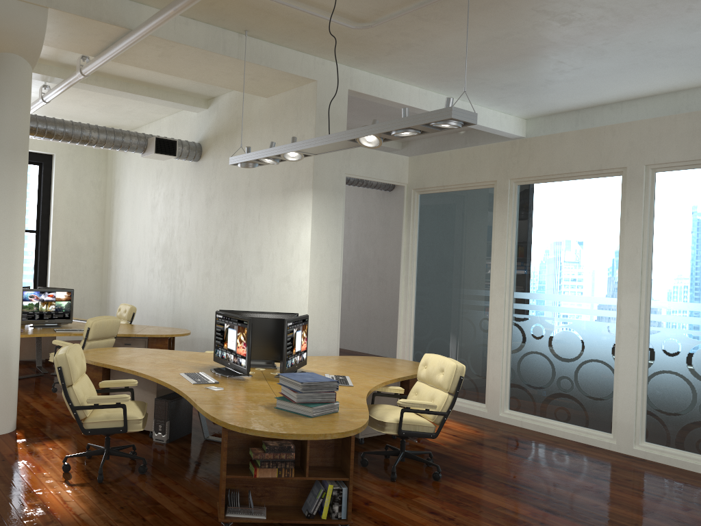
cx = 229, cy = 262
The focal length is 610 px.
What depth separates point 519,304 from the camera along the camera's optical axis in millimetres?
7279

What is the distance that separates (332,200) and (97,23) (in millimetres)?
3565

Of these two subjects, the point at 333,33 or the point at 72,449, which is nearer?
the point at 72,449

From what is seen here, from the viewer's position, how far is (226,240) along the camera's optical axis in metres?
9.29

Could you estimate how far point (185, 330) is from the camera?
921cm

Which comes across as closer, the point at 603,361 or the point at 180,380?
the point at 180,380

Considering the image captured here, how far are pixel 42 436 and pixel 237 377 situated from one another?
206 cm

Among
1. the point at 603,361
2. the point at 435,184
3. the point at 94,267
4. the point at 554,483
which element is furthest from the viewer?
the point at 94,267

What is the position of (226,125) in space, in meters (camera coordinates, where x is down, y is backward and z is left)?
(-2.13, -9.43, 0.05)

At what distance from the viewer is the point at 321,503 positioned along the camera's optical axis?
4056 millimetres

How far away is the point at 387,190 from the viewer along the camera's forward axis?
41.6 feet

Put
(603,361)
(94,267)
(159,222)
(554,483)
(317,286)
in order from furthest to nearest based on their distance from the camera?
(94,267)
(159,222)
(317,286)
(603,361)
(554,483)

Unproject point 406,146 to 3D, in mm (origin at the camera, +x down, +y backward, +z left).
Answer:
(-2383, -12395, -3629)

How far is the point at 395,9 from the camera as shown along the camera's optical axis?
623cm

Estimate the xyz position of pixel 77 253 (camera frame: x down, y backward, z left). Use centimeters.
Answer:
(-20, -1313, 328)

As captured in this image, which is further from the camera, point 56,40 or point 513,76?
point 513,76

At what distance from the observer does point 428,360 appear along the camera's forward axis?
5.55 metres

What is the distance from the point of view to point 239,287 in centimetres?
896

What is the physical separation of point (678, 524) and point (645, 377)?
6.79 ft

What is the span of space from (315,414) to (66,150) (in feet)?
33.8

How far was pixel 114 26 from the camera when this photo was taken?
20.4 ft

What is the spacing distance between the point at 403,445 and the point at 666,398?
2.85m

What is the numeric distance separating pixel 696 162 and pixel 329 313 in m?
4.11
